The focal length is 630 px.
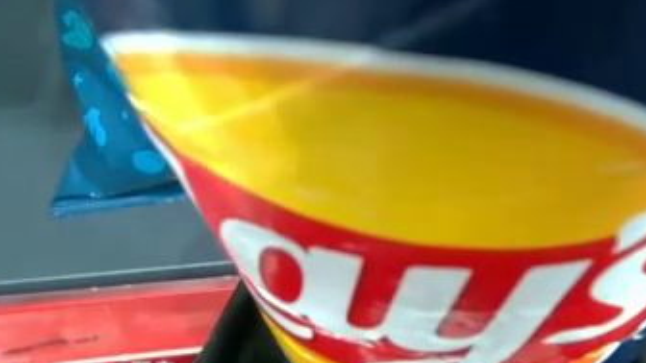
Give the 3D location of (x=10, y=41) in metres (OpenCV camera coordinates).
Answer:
(-0.183, -0.082, 0.403)

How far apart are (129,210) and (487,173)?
1.000ft

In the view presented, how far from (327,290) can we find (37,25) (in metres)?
0.41

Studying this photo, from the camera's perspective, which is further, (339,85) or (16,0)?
(16,0)

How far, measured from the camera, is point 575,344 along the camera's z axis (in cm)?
6.1

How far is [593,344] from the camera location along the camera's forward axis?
6.2 centimetres

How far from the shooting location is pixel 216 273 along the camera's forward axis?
306 millimetres

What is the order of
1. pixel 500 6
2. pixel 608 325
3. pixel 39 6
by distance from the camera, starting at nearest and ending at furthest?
1. pixel 500 6
2. pixel 608 325
3. pixel 39 6

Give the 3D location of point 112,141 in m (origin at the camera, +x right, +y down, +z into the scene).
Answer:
(-0.093, -0.017, 0.296)

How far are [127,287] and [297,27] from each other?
0.933ft

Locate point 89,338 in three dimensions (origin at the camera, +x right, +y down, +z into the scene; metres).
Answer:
(-0.111, 0.076, 0.314)

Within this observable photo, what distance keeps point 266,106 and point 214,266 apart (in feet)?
0.90

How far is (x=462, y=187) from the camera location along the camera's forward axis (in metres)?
0.04

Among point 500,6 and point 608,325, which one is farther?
point 608,325

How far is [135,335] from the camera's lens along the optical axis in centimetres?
31.4

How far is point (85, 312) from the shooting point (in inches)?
12.07

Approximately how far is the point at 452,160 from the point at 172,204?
0.978 ft

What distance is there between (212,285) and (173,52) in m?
0.27

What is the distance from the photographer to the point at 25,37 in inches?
15.90

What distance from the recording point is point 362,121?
4.2cm

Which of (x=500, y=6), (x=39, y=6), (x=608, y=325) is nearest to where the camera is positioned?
(x=500, y=6)

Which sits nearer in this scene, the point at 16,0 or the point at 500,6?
the point at 500,6

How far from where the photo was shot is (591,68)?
0.122 feet
